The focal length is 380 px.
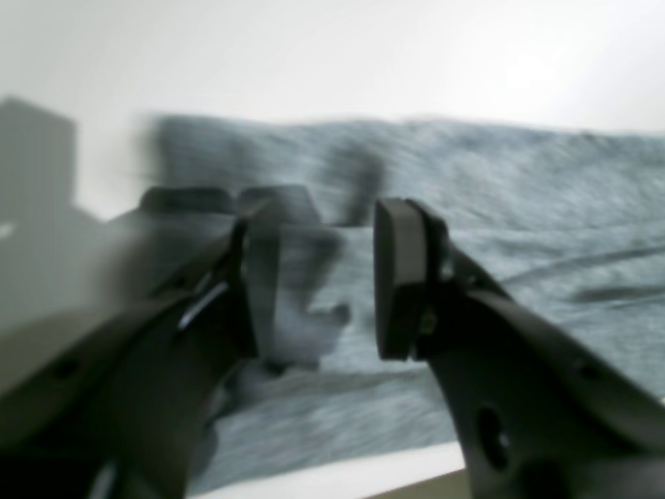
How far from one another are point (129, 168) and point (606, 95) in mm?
248

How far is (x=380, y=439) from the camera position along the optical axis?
0.183 m

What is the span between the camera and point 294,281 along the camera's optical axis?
0.527ft

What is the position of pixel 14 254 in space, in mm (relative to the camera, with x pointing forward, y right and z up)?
(134, -113, -2)

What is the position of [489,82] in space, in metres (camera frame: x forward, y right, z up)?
(0.187, 0.078, 0.084)

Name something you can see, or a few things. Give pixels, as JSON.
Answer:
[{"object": "cloth", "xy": [580, 229]}]

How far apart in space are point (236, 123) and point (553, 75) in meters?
0.168

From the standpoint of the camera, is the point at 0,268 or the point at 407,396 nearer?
the point at 0,268

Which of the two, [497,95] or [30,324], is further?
[497,95]

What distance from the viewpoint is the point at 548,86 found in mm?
198

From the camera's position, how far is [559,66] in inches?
7.84

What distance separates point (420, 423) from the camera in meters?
0.187

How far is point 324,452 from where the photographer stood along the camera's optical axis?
6.97 inches

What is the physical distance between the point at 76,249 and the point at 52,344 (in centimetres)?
3.7

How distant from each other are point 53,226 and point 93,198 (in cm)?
1.7

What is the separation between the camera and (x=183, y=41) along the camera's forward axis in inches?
5.76

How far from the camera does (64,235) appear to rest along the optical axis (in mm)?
139
